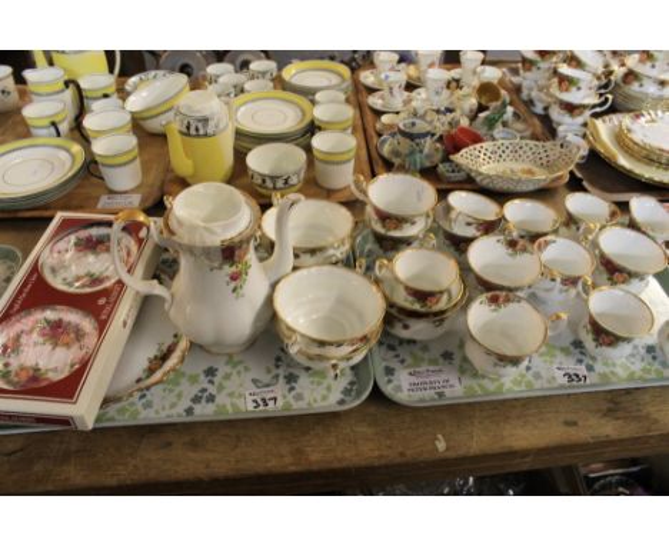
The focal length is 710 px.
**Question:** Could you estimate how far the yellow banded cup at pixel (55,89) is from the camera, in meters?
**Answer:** I'd say 1.142 m.

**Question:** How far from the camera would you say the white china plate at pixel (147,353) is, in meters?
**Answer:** Close to 0.809 m.

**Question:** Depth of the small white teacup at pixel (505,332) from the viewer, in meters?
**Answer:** 0.846 m from the camera.

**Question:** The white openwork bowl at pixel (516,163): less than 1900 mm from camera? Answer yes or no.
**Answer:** Yes.

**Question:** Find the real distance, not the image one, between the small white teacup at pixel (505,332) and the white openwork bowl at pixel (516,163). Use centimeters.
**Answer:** Estimated: 36.8 cm.

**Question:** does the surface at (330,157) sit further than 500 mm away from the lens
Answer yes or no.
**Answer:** Yes.

